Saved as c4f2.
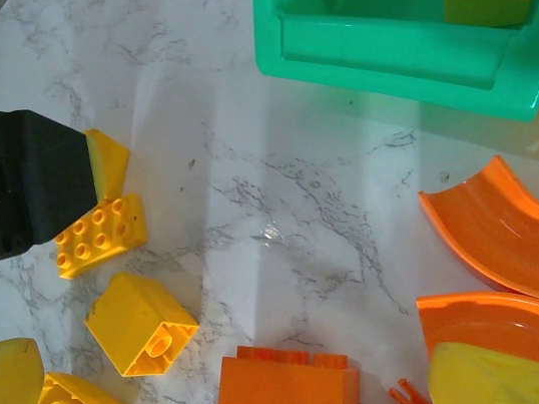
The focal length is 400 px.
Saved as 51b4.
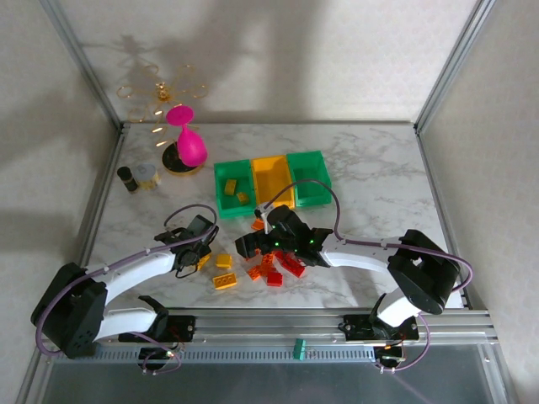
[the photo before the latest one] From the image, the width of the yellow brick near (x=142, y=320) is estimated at 5 cm.
